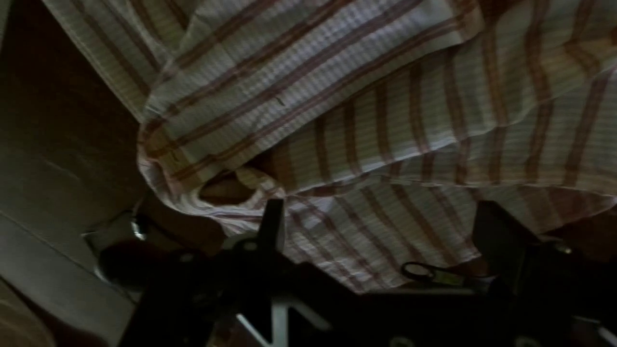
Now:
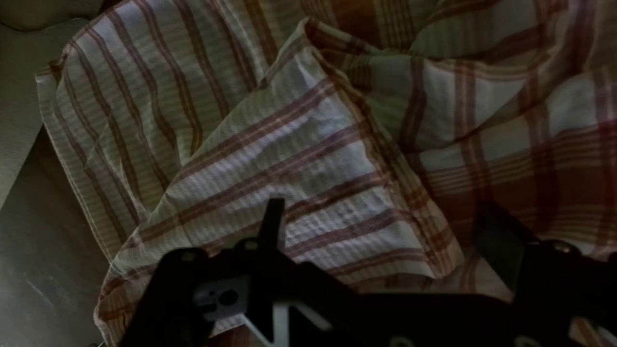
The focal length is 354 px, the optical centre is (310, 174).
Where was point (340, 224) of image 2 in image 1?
[377, 8]
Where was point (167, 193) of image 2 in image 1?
[196, 13]
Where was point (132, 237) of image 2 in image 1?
[165, 71]
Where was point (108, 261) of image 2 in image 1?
[133, 114]
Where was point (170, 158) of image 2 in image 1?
out of view
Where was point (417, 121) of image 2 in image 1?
out of view
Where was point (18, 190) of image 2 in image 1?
[8, 61]
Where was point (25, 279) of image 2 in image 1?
[41, 159]
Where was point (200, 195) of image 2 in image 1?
[234, 8]
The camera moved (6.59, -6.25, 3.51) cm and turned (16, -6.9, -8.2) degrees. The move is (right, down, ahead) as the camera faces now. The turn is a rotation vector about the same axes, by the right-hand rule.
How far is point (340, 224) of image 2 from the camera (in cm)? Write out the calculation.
Same point in image 1: (377, 8)
Lens distortion: small
Corrected for the turn = (377, 8) rotated by (-16, 6.9, 8.2) degrees = (430, 127)
Parallax in y = 127 - 224 = -97 px
Pixels from centre = 127 - 174 = -47 px
Depth = (focal length * move down - pixels from centre * move ahead) / parallax = (354 * (-6.25) - (-47) * 3.51) / (-97) = (-2212.5 - (-164.97)) / (-97) = -2047.53 / (-97) = 21.1 cm
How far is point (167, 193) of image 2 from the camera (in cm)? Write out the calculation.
Same point in image 1: (196, 13)
Lens distortion: small
Corrected for the turn = (196, 13) rotated by (-16, 6.9, 8.2) degrees = (264, 114)
Parallax in x = 264 - 167 = 97 px
Pixels from centre = 264 - 310 = -46 px
Depth = (focal length * move right - pixels from centre * move ahead) / parallax = (354 * 6.59 - (-46) * 3.51) / 97 = (2332.86 - (-161.46)) / 97 = 2494.32 / 97 = 25.7 cm
